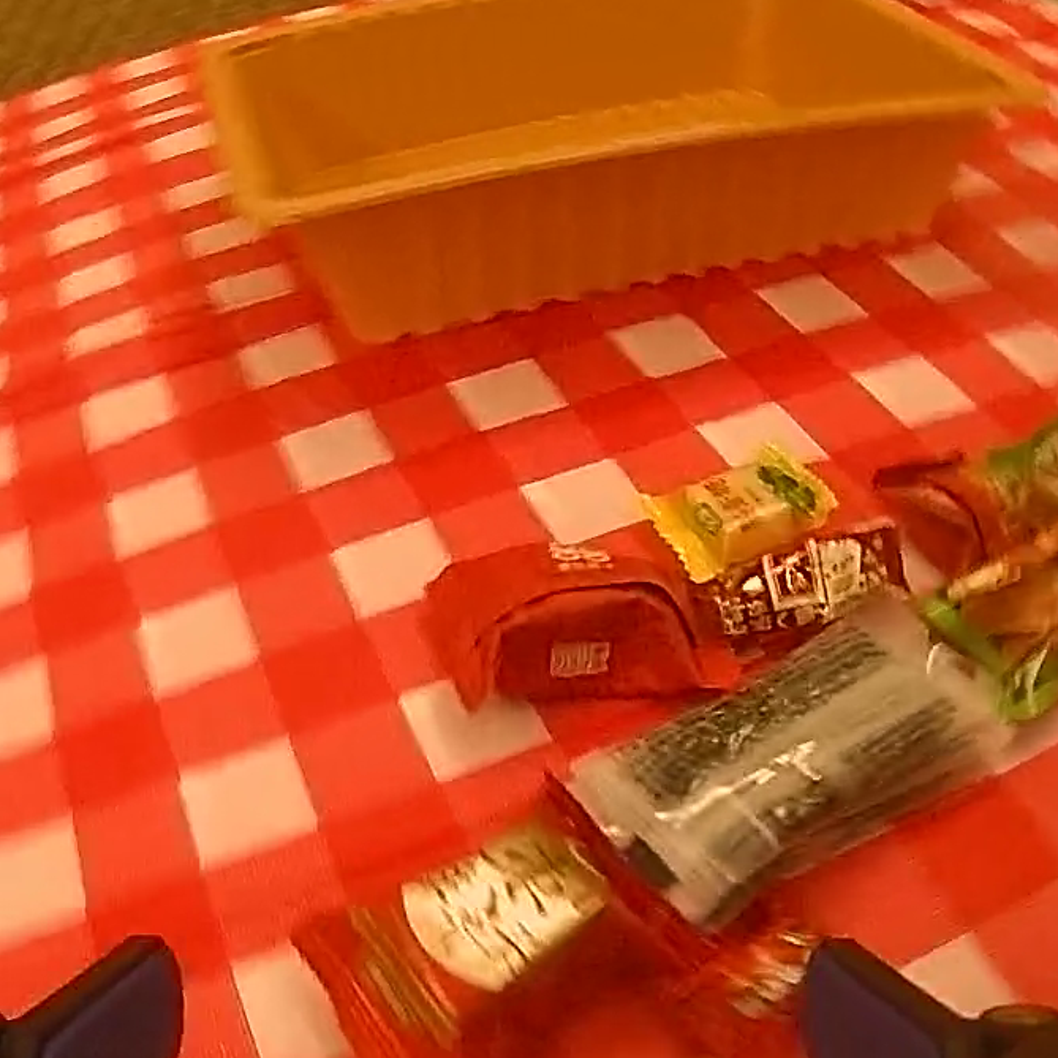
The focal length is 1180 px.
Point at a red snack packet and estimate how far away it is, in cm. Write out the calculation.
Pixel: (524, 620)
Opposite edges: (426, 630), (691, 615)
Span in the image = sqrt((691 - 426)^2 + (630 - 615)^2) = 265 px
Real span ≈ 6.2 cm
Distance from the camera = focal length * real span / span in the image = 1180 * 6.2 / 265 = 27.6 cm
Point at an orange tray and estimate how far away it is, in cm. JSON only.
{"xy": [585, 177], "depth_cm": 32.6}
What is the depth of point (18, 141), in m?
0.564
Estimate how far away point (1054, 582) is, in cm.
25.1
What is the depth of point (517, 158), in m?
0.312
